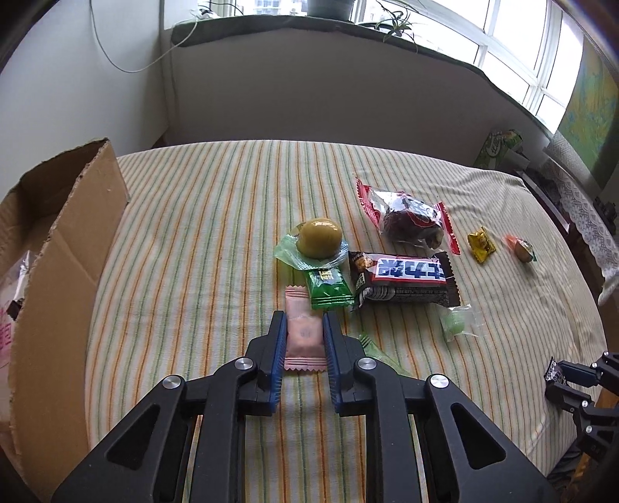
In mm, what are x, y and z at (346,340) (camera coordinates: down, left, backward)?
(35, -17, -94)

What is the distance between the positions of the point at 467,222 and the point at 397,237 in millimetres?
111

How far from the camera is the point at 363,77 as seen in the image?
49.4 cm

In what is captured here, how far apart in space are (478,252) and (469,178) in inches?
6.19

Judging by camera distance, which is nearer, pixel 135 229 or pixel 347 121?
pixel 135 229

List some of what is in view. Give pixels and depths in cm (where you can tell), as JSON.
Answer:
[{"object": "clear wrapper", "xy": [319, 238]}, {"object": "dark chocolate bar", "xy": [406, 283], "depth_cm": 12.7}, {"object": "open cardboard box", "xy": [58, 252]}, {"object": "green packet", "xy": [329, 288], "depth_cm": 13.2}, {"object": "striped cloth", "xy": [194, 271], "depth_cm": 13.7}, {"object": "pink snack packet", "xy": [305, 337], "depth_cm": 11.8}]

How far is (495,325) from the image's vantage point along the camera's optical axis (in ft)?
0.439

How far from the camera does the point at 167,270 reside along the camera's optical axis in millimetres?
135

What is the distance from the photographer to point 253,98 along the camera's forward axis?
0.528 meters

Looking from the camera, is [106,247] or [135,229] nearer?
[106,247]

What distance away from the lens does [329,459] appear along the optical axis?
0.081m

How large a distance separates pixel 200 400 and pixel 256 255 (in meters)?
0.100

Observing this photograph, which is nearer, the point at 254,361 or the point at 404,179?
the point at 254,361

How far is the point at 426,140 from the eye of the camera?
0.657m

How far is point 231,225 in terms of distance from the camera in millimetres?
162

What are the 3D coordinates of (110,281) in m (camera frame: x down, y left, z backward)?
(0.017, 0.133, -0.122)

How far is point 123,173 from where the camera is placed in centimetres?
19.4

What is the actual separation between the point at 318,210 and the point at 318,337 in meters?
0.100
